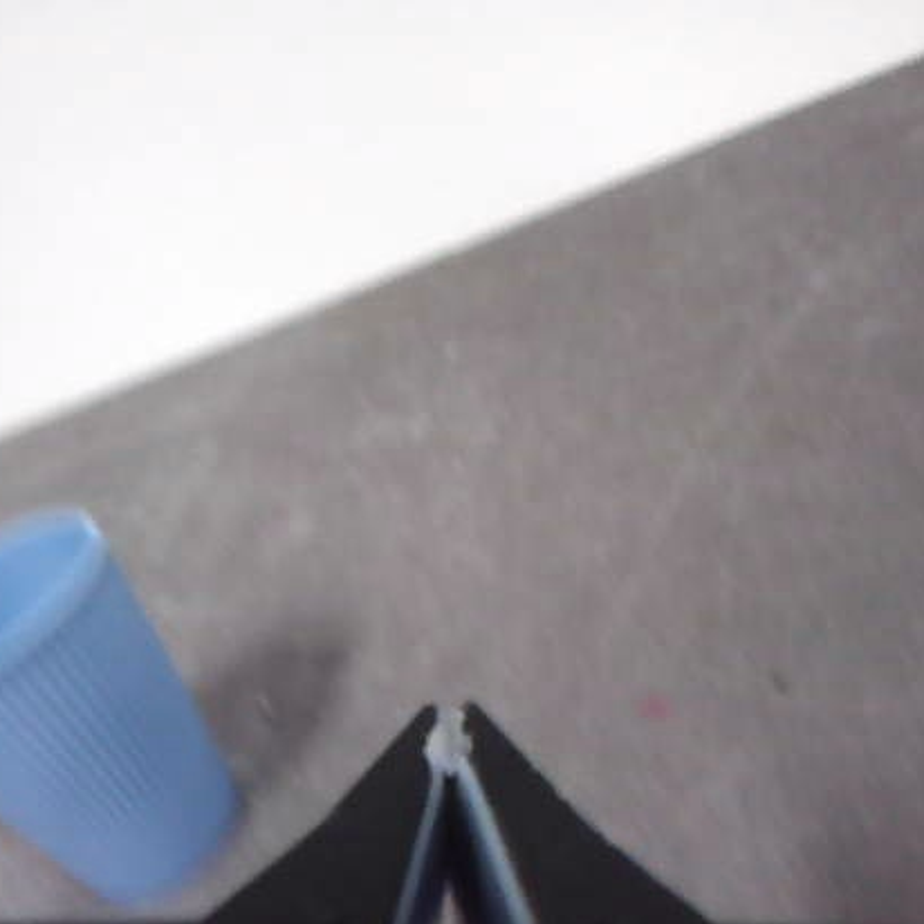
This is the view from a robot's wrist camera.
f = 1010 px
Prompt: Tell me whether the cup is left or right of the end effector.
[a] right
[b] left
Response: [b] left

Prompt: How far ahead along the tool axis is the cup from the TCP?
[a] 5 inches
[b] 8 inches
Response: [a] 5 inches

